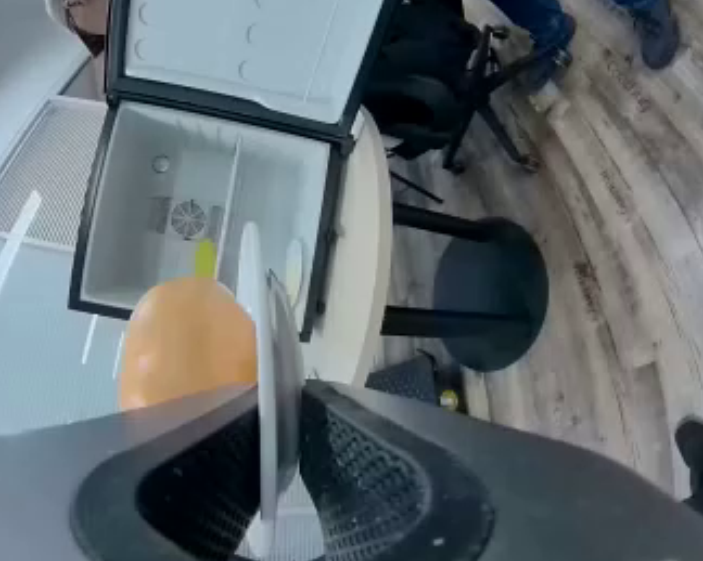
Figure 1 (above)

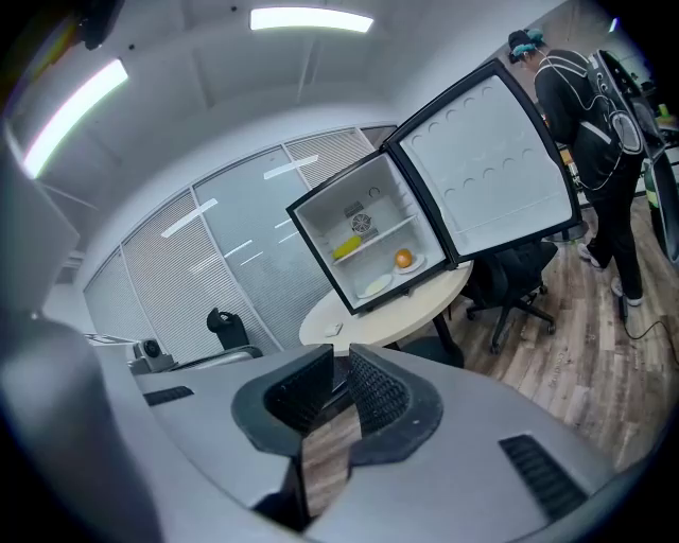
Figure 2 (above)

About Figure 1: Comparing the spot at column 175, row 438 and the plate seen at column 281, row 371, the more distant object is the plate seen at column 281, row 371.
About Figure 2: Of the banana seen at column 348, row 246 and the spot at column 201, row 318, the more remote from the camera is the spot at column 201, row 318.
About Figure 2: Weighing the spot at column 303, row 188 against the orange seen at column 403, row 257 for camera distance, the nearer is the orange seen at column 403, row 257.
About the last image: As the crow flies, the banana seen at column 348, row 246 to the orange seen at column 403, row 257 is 22.7 centimeters.
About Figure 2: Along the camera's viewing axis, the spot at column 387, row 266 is 72.8 centimeters out.
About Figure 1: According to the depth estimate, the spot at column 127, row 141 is 50.3 centimeters from the camera.
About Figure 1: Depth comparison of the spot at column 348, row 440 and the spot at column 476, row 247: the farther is the spot at column 476, row 247.
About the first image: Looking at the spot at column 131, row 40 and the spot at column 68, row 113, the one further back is the spot at column 68, row 113.
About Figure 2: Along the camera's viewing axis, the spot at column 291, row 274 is 147.0 centimeters out.
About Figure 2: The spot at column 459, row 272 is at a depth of 45.5 centimeters.
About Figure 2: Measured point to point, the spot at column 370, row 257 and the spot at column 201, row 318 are 156.6 centimeters apart.
